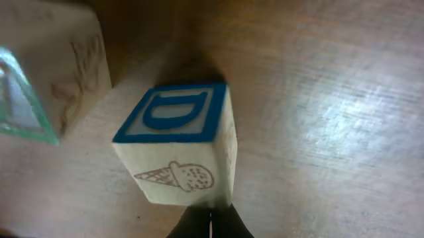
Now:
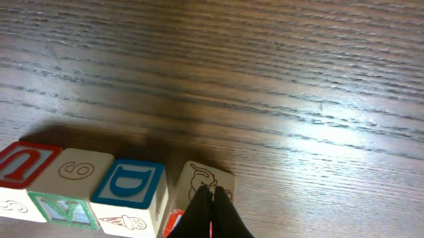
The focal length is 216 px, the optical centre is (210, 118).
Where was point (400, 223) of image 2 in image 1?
out of view
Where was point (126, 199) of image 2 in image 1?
moved
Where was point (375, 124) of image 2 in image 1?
out of view
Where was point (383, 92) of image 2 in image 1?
out of view
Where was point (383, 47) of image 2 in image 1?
out of view
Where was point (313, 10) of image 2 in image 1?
out of view
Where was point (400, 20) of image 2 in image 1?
out of view
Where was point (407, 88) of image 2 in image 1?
out of view
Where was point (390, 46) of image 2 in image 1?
out of view
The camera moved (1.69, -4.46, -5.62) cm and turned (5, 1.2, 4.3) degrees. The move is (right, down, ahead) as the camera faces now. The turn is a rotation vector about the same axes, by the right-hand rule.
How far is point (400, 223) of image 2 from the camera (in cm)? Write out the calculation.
Match in image 1: out of view, so can't triangulate
Depth by eye ~ 13.1 cm
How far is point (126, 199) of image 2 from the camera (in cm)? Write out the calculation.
Match in image 1: it moved, so can't triangulate
Depth by eye ~ 9.9 cm
